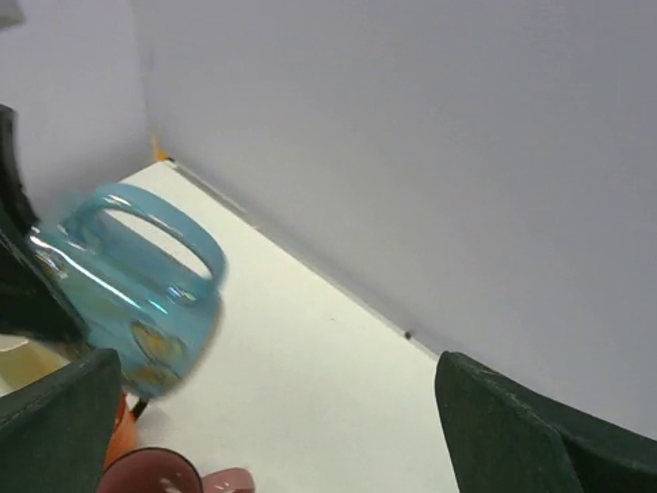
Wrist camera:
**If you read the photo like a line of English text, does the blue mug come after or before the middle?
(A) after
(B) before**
(B)

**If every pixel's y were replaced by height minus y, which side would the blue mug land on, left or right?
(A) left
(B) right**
(A)

